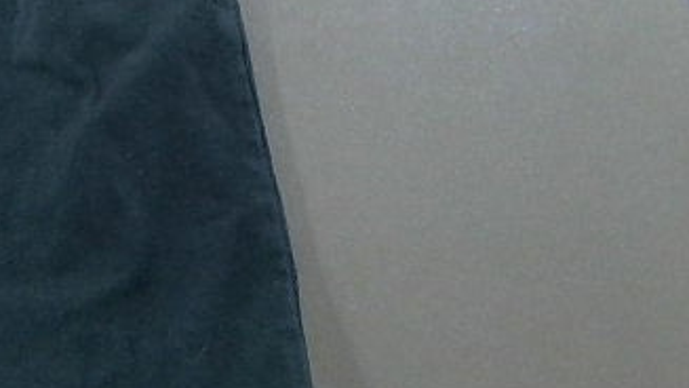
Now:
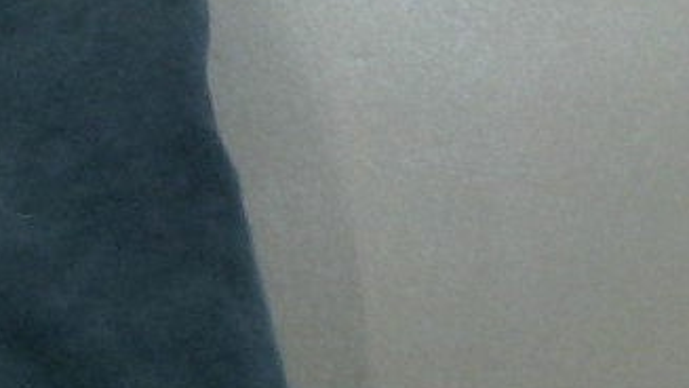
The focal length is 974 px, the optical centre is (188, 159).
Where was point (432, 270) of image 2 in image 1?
out of view
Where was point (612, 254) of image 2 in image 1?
out of view
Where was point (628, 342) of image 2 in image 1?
out of view
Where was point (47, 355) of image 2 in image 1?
out of view
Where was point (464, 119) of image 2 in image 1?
out of view
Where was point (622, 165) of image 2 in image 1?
out of view
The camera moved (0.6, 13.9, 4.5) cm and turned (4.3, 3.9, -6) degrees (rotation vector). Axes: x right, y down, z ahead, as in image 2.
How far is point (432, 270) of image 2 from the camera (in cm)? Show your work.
Same point in image 1: out of view, so can't triangulate
Depth ≈ 18.9 cm
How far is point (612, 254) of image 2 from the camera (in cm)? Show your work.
Same point in image 1: out of view, so can't triangulate
Depth ≈ 18.6 cm
